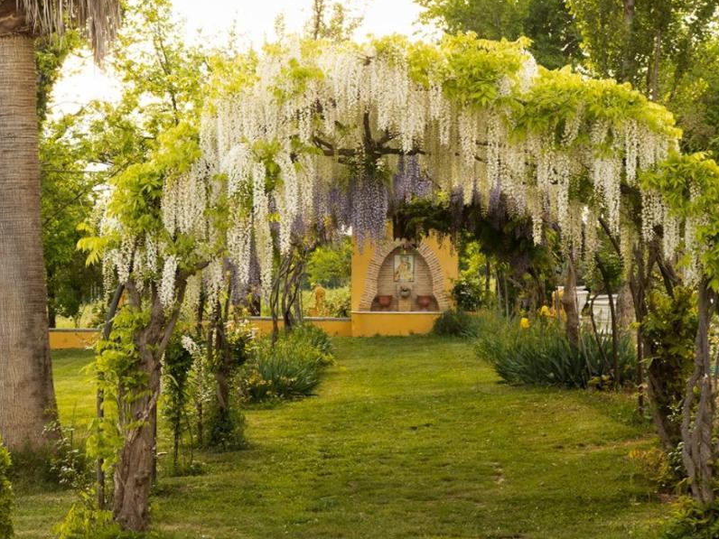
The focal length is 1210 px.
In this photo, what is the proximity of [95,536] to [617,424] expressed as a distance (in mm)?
6260

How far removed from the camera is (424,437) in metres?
12.7

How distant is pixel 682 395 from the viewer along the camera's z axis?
9.30m

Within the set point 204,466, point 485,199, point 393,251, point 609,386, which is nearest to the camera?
point 485,199

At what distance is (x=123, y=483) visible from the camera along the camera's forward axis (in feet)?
25.0

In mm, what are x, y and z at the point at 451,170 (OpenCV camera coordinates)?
(653, -707, 8586)

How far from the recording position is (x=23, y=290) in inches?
399

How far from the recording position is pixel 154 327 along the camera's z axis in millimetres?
7678

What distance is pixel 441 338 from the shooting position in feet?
83.3

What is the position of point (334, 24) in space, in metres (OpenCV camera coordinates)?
(-0.40, -3.99, 19.83)

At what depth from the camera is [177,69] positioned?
16.4 metres

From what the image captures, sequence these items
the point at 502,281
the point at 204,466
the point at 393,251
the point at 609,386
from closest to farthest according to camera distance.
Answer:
1. the point at 204,466
2. the point at 609,386
3. the point at 502,281
4. the point at 393,251

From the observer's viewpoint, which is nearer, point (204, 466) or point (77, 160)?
point (204, 466)

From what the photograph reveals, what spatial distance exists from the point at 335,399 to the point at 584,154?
8623 mm

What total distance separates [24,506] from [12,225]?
2353 mm

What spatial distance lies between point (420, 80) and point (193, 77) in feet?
29.6

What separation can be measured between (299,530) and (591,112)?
3.42 meters

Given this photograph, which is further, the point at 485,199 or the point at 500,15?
the point at 500,15

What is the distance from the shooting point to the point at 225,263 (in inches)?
331

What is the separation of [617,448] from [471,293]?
17.5 metres

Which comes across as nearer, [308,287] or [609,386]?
[609,386]

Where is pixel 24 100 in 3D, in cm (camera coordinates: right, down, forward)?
(-277, -140, 1020)

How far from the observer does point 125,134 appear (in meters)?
15.1
